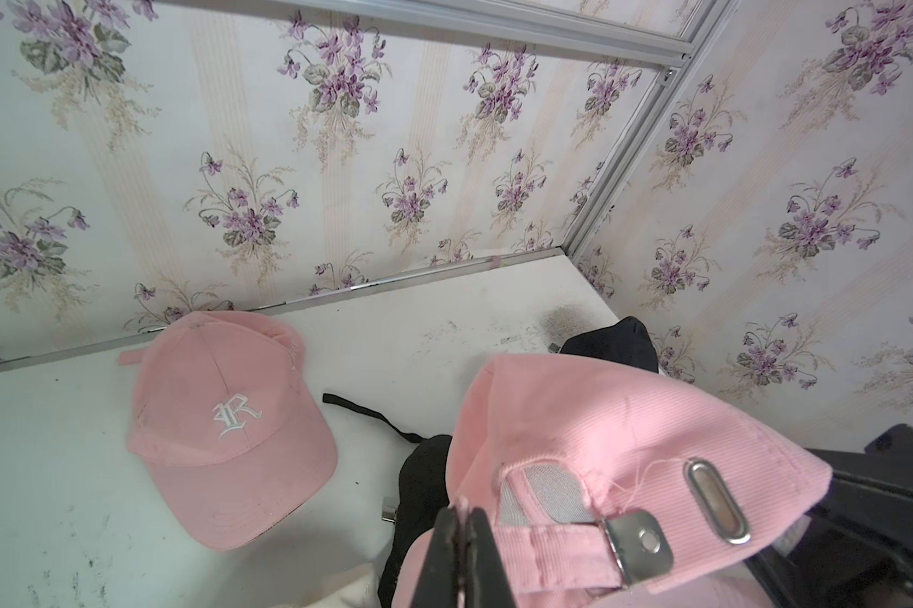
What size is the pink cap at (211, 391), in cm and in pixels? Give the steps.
Actual size ≈ 23.3 cm
Edge pixels: (167, 327), (294, 509)
Apparent size = √((294 − 167)² + (509 − 327)²) = 222 px
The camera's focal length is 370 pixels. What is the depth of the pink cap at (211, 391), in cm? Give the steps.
Distance from the camera = focal length × actual size / apparent size = 370 × 23.3 / 222 = 38.8 cm
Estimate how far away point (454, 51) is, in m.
0.460
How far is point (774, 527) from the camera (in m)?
0.116
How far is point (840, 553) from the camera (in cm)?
12.9
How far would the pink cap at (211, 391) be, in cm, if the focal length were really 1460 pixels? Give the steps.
Distance from the camera = focal length × actual size / apparent size = 1460 × 23.3 / 222 = 153.2 cm
